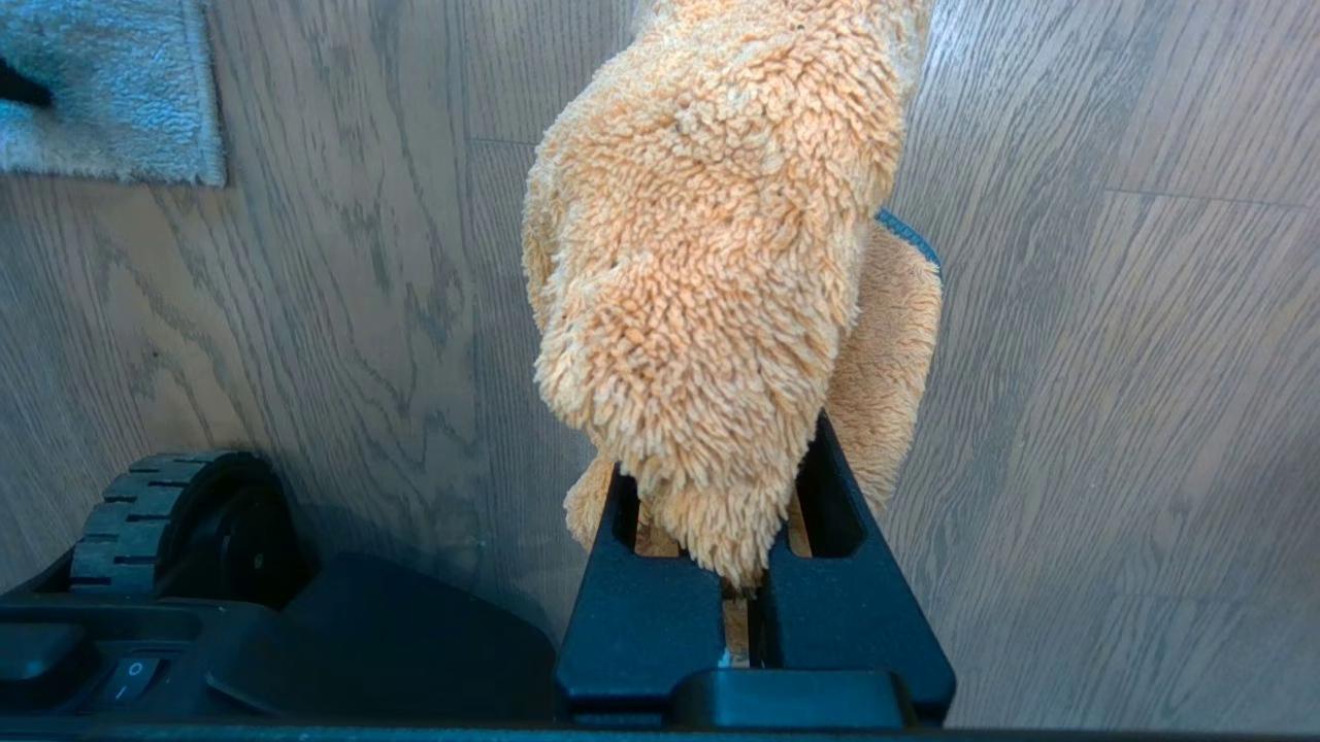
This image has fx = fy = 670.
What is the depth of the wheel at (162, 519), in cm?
42.8
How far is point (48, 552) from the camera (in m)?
0.547
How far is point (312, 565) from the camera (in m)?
0.547
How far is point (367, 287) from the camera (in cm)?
43.9
